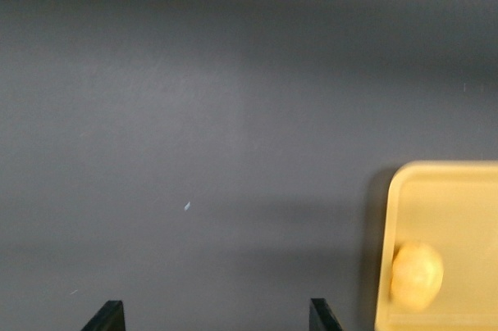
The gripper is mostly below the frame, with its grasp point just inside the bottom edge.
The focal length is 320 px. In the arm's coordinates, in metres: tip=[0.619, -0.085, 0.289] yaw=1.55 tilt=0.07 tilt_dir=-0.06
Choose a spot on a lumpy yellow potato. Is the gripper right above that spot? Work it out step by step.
Lumpy yellow potato: pixel (418, 264)
Spot straight below the gripper: (231, 212)
Error right in the image ≈ 0.244 m
Error up in the image ≈ -0.066 m
Image right, in the arm's axes = (cos(yaw), sin(yaw)) = (cos(1.55), sin(1.55)) = (0.021, 1.000)
Image up, in the arm's axes = (-sin(yaw), cos(yaw)) = (-1.000, 0.021)
Move = error right × image right + error up × image up = 0.244 × (0.021, 1.000) + (-0.066) × (-1.000, 0.021) = (0.071, 0.243) m
Goal = tip + move = (0.619, -0.085) + (0.071, 0.243) = (0.690, 0.158) m
Length of the move = √(0.071² + 0.243²) = 0.253 m
Lined up (within 0.02 m)? 0.253 ≥ 0.02, so no
